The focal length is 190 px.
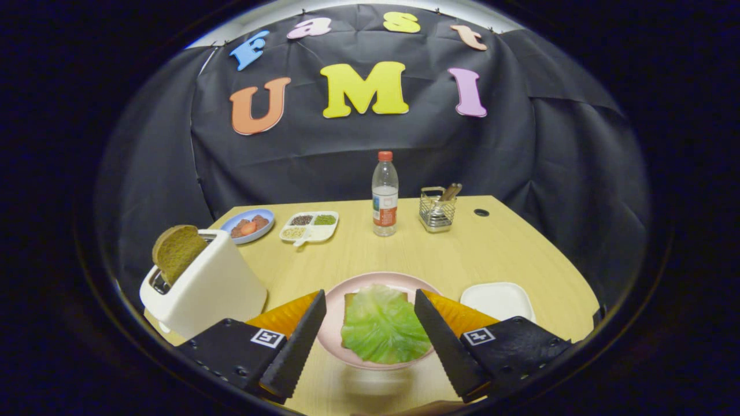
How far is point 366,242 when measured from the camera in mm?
476

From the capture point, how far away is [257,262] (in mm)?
381

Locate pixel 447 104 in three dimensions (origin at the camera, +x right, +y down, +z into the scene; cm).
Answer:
(32.6, -56.0, 65.2)

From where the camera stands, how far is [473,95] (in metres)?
0.61

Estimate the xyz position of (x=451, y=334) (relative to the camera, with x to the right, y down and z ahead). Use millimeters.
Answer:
(41, 76, 73)

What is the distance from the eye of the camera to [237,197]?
763mm

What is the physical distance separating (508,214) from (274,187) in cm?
99.4

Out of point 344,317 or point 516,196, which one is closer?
point 344,317

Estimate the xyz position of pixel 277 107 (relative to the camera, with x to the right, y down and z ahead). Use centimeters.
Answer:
(-43.8, -53.8, 61.3)

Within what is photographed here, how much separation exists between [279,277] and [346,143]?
0.64 m

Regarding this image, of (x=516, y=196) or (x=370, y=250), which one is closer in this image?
(x=370, y=250)

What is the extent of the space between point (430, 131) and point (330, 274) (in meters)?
0.75

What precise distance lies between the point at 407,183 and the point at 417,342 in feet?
2.46

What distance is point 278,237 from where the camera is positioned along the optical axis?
489 millimetres

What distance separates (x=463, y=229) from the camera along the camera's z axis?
0.51m

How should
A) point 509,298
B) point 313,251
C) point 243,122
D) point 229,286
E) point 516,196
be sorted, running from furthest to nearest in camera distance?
point 516,196
point 243,122
point 313,251
point 509,298
point 229,286

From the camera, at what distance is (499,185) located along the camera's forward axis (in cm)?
82.1

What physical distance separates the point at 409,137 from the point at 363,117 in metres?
0.22

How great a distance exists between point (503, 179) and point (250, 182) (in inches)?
50.61

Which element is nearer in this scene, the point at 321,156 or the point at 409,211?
the point at 409,211

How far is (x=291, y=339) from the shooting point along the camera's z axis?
2.62 inches

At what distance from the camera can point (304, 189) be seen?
0.80m

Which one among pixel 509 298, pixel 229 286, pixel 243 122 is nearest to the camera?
pixel 229 286
